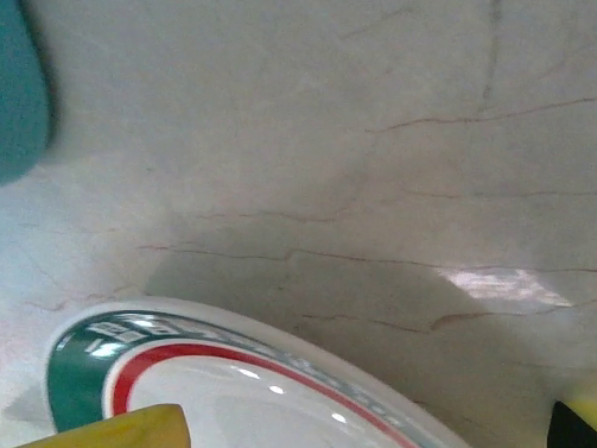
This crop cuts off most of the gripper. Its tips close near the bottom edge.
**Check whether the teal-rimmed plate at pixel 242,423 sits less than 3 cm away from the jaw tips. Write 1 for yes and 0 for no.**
0

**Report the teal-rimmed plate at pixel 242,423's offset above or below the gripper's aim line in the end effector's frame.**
3.5 cm down

